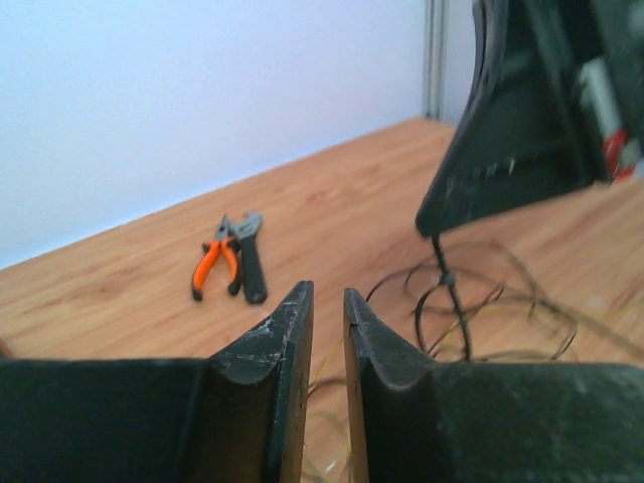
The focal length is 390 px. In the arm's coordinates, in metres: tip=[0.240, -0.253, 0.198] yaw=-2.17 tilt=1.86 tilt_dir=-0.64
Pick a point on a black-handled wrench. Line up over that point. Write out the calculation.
Black-handled wrench: at (256, 292)
Going straight down, the gripper lands: below the image
Gap right in the image: about -0.105 m
Gap up in the image: about 0.215 m
Image right, in the arm's axes = (cos(yaw), sin(yaw)) = (cos(-2.17), sin(-2.17)) = (-0.564, -0.826)
Image up, in the arm's axes = (-sin(yaw), cos(yaw)) = (0.826, -0.564)
Move = gap right * image right + gap up * image up = -0.105 * (-0.564, -0.826) + 0.215 * (0.826, -0.564) = (0.237, -0.035) m
New position = tip + move = (0.240, -0.253) + (0.237, -0.035) = (0.477, -0.288) m
Distance to move = sqrt(0.237^2 + (-0.035)^2) = 0.240 m
Lined up before moving (within 0.02 m)? 0.240 >= 0.02, so no
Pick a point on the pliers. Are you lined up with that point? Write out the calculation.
Pliers: at (226, 244)
Going straight down, the gripper lands: below the image
Gap right in the image: about -0.150 m
Gap up in the image: about 0.289 m
Image right, in the arm's axes = (cos(yaw), sin(yaw)) = (cos(-2.17), sin(-2.17)) = (-0.564, -0.826)
Image up, in the arm's axes = (-sin(yaw), cos(yaw)) = (0.826, -0.564)
Move = gap right * image right + gap up * image up = -0.150 * (-0.564, -0.826) + 0.289 * (0.826, -0.564) = (0.323, -0.039) m
New position = tip + move = (0.240, -0.253) + (0.323, -0.039) = (0.563, -0.292) m
Distance to move = sqrt(0.323^2 + (-0.039)^2) = 0.325 m
Lined up (within 0.02 m)? 0.325 >= 0.02, so no
